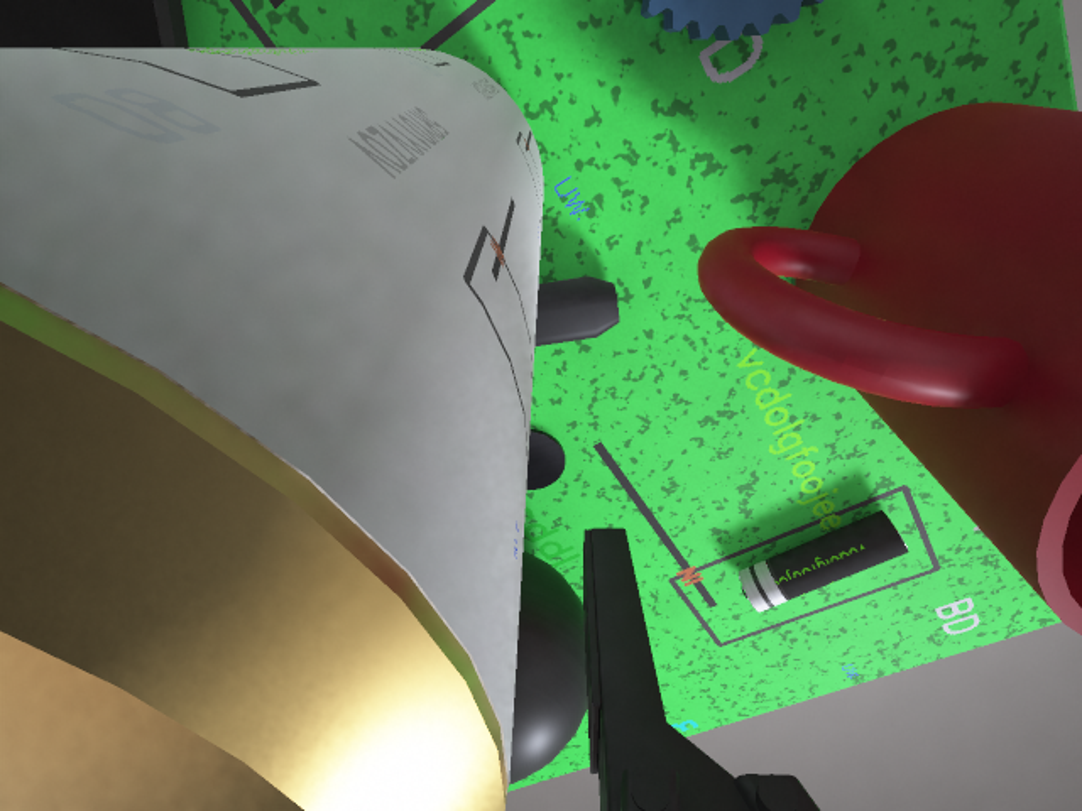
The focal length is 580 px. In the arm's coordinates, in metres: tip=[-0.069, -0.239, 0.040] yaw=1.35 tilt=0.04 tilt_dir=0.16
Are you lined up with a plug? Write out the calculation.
Plug: at (575, 310)
Where the gripper would land: (527, 412)
Gap right in the picture ≈ 0.014 m
Gap up in the picture ≈ 0.037 m
Picture right, in the arm's axes = (cos(yaw), sin(yaw)) = (cos(1.35), sin(1.35)) = (0.219, 0.976)
Picture up, in the arm's axes = (-sin(yaw), cos(yaw)) = (-0.976, 0.219)
Move = gap right × picture right + gap up × picture up = 0.014 × (0.219, 0.976) + 0.037 × (-0.976, 0.219) = (-0.033, 0.022) m
New position = tip + move = (-0.069, -0.239) + (-0.033, 0.022) = (-0.102, -0.217) m
Distance to move = √((-0.033)² + 0.022²) = 0.040 m
Lined up (within 0.02 m)? 0.040 ≥ 0.02, so no
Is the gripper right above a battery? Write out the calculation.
Battery: at (822, 561)
Where the gripper would land: (527, 412)
Gap right in the picture ≈ 0.092 m
Gap up in the picture ≈ -0.050 m
Picture right, in the arm's axes = (cos(yaw), sin(yaw)) = (cos(1.35), sin(1.35)) = (0.219, 0.976)
Picture up, in the arm's axes = (-sin(yaw), cos(yaw)) = (-0.976, 0.219)
Move = gap right × picture right + gap up × picture up = 0.092 × (0.219, 0.976) + (-0.050) × (-0.976, 0.219) = (0.069, 0.079) m
New position = tip + move = (-0.069, -0.239) + (0.069, 0.079) = (0.000, -0.160) m
Distance to move = √(0.069² + 0.079²) = 0.105 m
Lined up (within 0.02 m)? 0.105 ≥ 0.02, so no
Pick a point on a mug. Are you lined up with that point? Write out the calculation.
Mug: at (957, 264)
Where the gripper would land: (527, 412)
Gap right in the picture ≈ 0.074 m
Gap up in the picture ≈ 0.060 m
Picture right, in the arm's axes = (cos(yaw), sin(yaw)) = (cos(1.35), sin(1.35)) = (0.219, 0.976)
Picture up, in the arm's axes = (-sin(yaw), cos(yaw)) = (-0.976, 0.219)
Move = gap right × picture right + gap up × picture up = 0.074 × (0.219, 0.976) + 0.060 × (-0.976, 0.219) = (-0.042, 0.085) m
New position = tip + move = (-0.069, -0.239) + (-0.042, 0.085) = (-0.111, -0.154) m
Distance to move = √((-0.042)² + 0.085²) = 0.095 m
Lined up (within 0.02 m)? 0.095 ≥ 0.02, so no
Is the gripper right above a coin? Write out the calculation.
Coin: at (543, 460)
Where the gripper would land: (527, 412)
Gap right in the picture ≈ 0.005 m
Gap up in the picture ≈ -0.016 m
Picture right, in the arm's axes = (cos(yaw), sin(yaw)) = (cos(1.35), sin(1.35)) = (0.219, 0.976)
Picture up, in the arm's axes = (-sin(yaw), cos(yaw)) = (-0.976, 0.219)
Move = gap right × picture right + gap up × picture up = 0.005 × (0.219, 0.976) + (-0.016) × (-0.976, 0.219) = (0.017, 0.001) m
New position = tip + move = (-0.069, -0.239) + (0.017, 0.001) = (-0.052, -0.238) m
Distance to move = √(0.017² + 0.001²) = 0.017 m
Lined up (within 0.02 m)? 0.017 < 0.02, so yes
